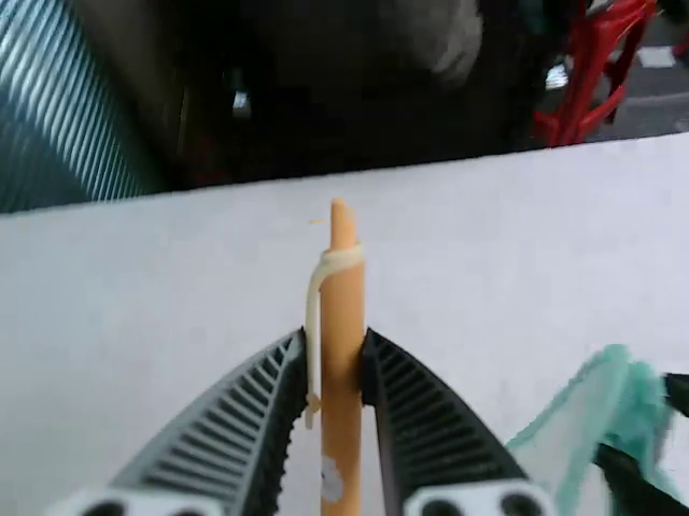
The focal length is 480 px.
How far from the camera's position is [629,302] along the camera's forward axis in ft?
1.33

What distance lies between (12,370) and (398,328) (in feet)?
1.19

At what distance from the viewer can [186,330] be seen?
44.9cm

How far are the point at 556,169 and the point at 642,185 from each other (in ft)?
0.26

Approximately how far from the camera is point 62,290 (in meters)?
0.49

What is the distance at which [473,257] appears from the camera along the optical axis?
1.472 ft

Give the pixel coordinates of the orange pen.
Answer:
(342, 280)

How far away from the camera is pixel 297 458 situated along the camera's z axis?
377mm

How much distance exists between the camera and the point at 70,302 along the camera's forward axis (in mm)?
483

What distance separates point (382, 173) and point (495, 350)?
218 millimetres

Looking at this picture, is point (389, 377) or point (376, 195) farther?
point (376, 195)

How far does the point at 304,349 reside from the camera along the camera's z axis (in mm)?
127

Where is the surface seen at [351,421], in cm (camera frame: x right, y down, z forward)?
(0.2, 4.4, 13.3)

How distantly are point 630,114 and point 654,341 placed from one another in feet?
4.82

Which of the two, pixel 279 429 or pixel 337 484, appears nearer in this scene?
pixel 279 429

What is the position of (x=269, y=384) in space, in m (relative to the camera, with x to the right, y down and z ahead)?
(-0.017, 0.027, 0.108)

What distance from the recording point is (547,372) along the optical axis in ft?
1.26

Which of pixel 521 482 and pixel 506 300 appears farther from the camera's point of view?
pixel 506 300
